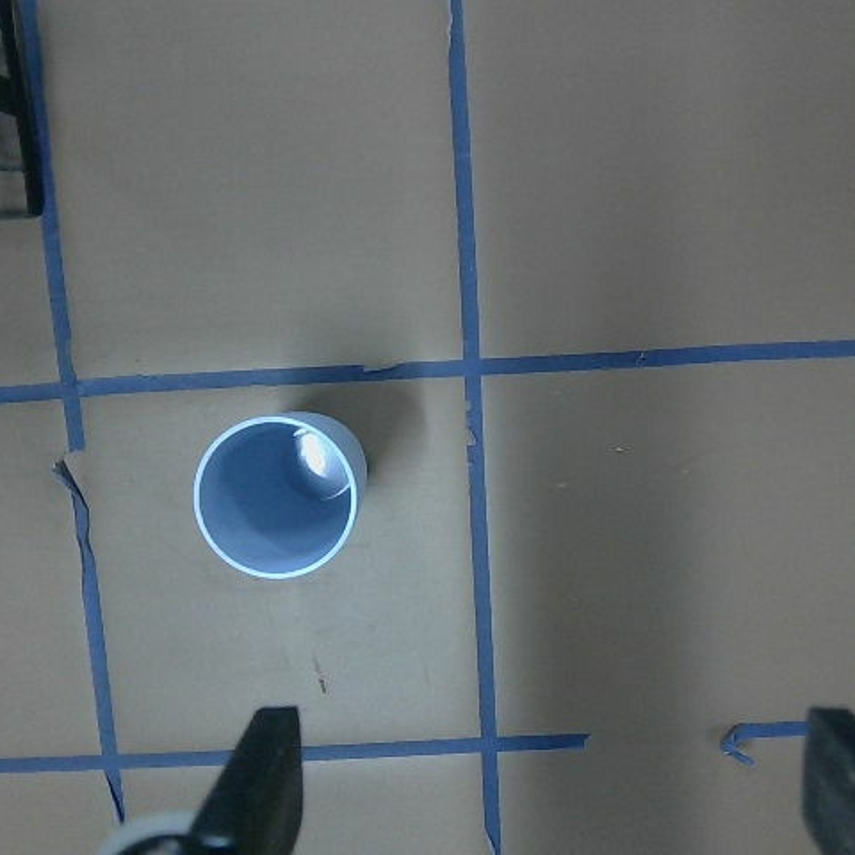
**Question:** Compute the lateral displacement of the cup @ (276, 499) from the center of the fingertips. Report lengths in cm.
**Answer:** left: 13.5 cm

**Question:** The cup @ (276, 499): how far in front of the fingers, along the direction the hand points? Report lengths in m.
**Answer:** ~0.323 m

